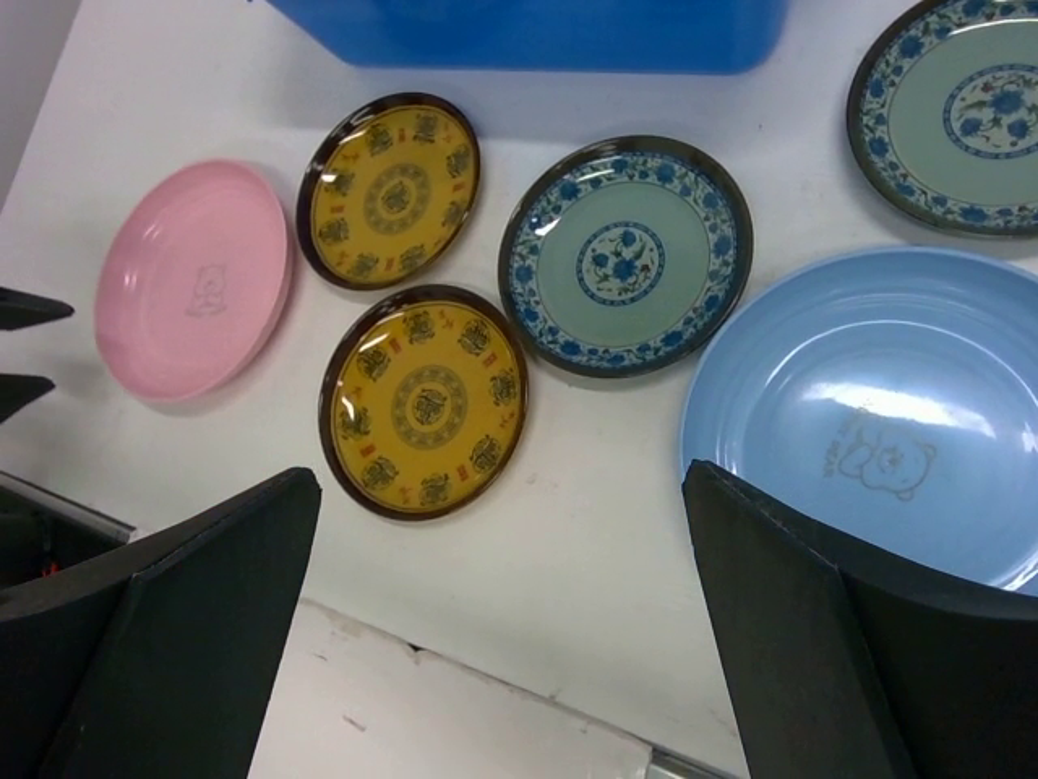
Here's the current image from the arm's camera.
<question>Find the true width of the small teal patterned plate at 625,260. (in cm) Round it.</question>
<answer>approx. 15 centimeters</answer>
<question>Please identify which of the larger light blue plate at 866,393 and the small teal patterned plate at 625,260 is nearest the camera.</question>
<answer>the larger light blue plate</answer>
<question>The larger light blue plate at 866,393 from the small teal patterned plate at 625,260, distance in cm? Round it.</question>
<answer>approx. 16 centimeters</answer>
